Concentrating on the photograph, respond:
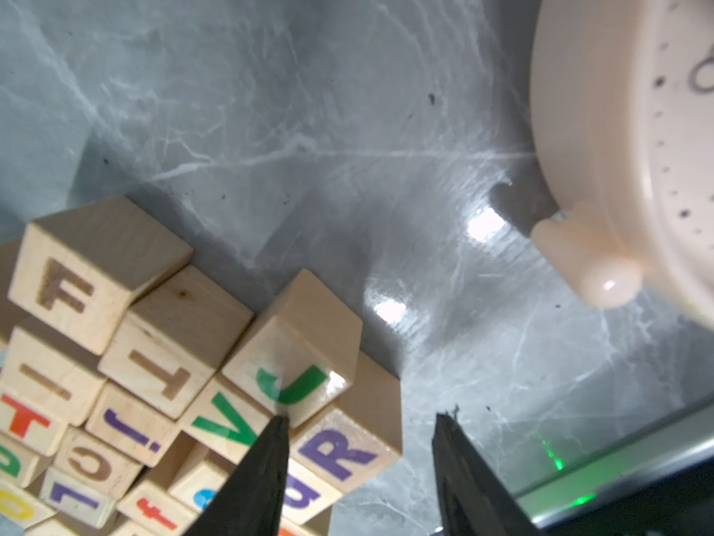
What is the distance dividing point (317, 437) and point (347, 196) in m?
0.071

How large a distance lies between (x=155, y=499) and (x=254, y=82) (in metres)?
0.151

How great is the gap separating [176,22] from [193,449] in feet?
0.470

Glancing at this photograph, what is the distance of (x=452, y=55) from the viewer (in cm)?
7.7

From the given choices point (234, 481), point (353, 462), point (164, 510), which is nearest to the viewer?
point (234, 481)

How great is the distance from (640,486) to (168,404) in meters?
0.187

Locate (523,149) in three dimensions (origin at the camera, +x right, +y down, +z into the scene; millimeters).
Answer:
(46, -31, 85)

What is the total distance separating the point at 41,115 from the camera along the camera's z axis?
0.093m

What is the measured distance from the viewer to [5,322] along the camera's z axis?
0.094m

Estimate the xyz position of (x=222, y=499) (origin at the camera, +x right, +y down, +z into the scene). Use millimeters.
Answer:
(-30, 48, 67)

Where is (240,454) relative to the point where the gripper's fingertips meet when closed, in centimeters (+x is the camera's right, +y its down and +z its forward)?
(-3.8, 1.1, 0.7)

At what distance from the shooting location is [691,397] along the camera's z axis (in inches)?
4.41

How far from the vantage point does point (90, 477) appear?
119mm

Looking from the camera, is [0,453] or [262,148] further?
[0,453]

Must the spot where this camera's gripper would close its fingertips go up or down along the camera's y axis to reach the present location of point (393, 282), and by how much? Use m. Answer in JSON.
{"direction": "up", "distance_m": 0.044}

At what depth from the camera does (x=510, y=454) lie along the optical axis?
0.432ft

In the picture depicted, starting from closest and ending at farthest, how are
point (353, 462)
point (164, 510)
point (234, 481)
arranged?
point (234, 481) → point (353, 462) → point (164, 510)

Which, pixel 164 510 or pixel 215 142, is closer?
pixel 215 142

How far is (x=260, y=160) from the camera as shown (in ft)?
0.301

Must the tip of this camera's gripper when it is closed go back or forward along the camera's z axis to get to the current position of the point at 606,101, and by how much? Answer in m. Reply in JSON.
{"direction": "back", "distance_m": 0.043}

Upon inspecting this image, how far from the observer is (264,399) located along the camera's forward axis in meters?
0.092

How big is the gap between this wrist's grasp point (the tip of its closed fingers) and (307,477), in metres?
0.025

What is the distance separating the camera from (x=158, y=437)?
0.106 m

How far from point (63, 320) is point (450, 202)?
0.120 m

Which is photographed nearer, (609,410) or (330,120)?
(330,120)

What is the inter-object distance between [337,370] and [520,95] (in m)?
0.085

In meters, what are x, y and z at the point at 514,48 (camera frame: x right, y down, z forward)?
(0.039, -0.051, 0.076)
